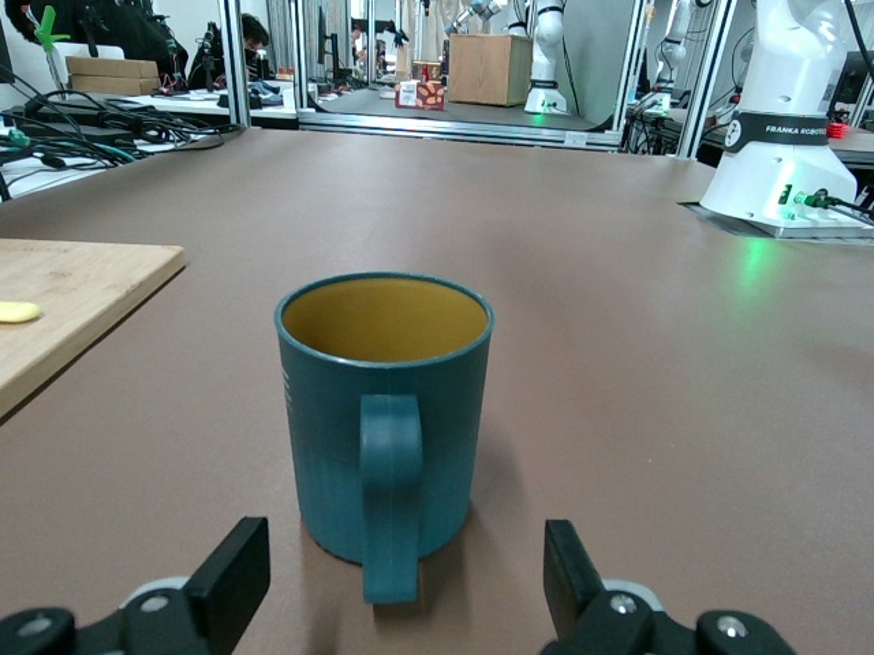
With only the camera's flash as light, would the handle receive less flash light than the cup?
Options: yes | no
no
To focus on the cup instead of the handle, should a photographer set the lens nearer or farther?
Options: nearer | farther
farther
